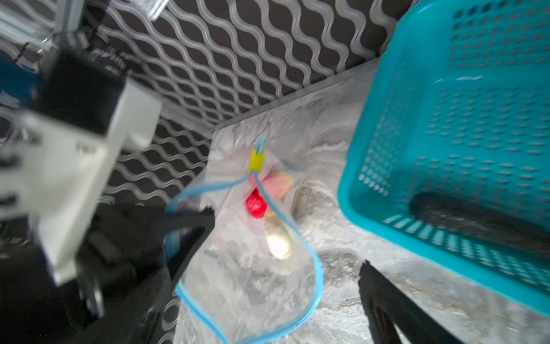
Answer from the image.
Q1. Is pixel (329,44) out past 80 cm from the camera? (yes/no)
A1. No

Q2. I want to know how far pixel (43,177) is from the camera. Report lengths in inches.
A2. Roughly 3.5 in.

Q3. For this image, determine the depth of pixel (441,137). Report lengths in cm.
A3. I'd estimate 26.2 cm.

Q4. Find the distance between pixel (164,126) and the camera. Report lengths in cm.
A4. Close to 61.7 cm.

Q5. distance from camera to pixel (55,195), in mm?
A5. 90 mm, roughly.

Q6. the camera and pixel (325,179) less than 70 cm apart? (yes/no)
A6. Yes

